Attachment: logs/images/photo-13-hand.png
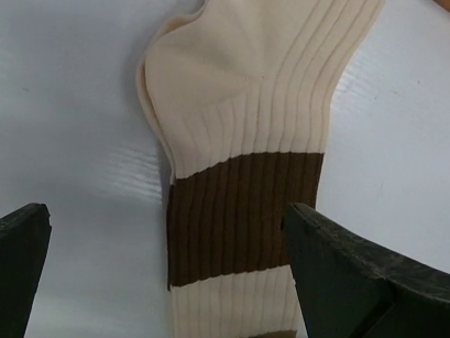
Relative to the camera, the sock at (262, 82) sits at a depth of 0.20 m.
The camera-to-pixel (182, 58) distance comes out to 0.18 m.
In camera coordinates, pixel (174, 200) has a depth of 0.20 m.
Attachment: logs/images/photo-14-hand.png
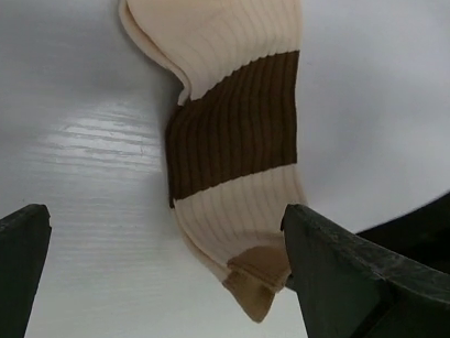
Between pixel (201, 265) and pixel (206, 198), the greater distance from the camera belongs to pixel (201, 265).
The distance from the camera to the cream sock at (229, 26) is 0.20 m.
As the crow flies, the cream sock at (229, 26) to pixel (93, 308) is 0.16 m.
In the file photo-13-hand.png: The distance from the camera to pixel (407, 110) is 0.23 m.
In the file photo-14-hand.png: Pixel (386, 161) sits 0.32 m from the camera.
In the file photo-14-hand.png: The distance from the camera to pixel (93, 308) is 0.22 m.
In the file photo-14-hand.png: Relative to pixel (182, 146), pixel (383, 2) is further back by 0.05 m.
